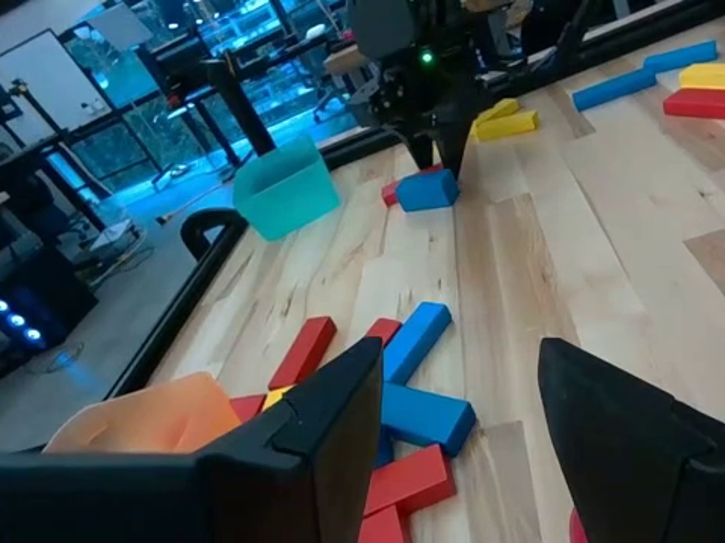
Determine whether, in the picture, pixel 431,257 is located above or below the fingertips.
In the picture, pixel 431,257 is above the fingertips.
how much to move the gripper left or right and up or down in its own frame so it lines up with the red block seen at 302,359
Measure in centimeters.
To center the red block seen at 302,359 on the tool axis, the gripper moves 10.3 centimeters to the left and 13.7 centimeters down.
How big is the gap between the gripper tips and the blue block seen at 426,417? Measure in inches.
7.4 inches away.
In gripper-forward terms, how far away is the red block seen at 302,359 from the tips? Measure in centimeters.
Roughly 24.2 centimeters ahead of the tips.
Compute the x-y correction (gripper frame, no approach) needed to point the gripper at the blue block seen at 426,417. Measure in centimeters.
Shift 0.7 centimeters to the left and 12.0 centimeters down.
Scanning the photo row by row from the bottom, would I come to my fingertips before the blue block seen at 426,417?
No.
